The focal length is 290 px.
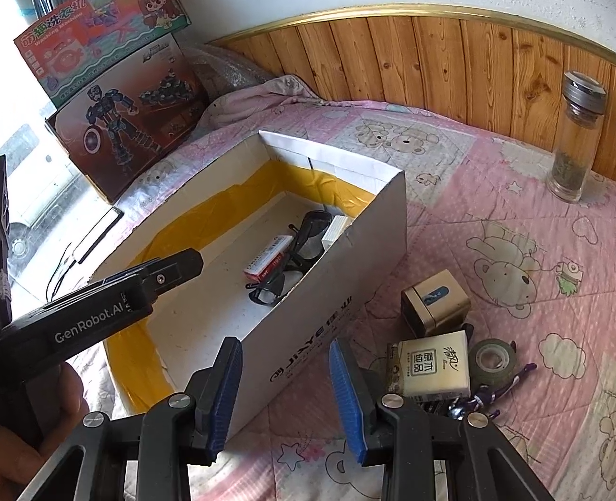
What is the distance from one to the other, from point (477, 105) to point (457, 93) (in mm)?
43

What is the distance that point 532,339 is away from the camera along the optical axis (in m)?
0.223

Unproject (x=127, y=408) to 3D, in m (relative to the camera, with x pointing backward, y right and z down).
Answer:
(-0.164, -0.133, 0.117)

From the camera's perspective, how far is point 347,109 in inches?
24.12

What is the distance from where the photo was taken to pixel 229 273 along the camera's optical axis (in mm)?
389

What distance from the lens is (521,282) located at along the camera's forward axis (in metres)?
0.263

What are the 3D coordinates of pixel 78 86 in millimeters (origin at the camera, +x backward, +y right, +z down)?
(-498, -581, -446)

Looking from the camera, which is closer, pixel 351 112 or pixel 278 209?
pixel 278 209

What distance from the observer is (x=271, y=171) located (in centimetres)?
41.8

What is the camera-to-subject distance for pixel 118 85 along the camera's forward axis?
577mm

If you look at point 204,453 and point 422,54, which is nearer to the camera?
point 204,453

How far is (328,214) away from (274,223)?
0.093 metres

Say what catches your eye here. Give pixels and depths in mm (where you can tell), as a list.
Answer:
- pink quilt (522, 213): 318 mm
- small brown tin (435, 301): 239 mm
- glass bottle (575, 141)
- white box (347, 299): 262 mm
- tissue pack (440, 365): 209 mm
- tape roll (495, 362): 215 mm

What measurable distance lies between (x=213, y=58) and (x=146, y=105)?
0.230m

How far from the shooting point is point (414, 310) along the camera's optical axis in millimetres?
242

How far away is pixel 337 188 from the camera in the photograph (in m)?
0.342

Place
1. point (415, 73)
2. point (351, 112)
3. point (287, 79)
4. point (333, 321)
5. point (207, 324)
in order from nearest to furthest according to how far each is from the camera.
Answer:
point (333, 321) < point (207, 324) < point (415, 73) < point (351, 112) < point (287, 79)

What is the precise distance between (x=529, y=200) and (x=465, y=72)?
25.7cm
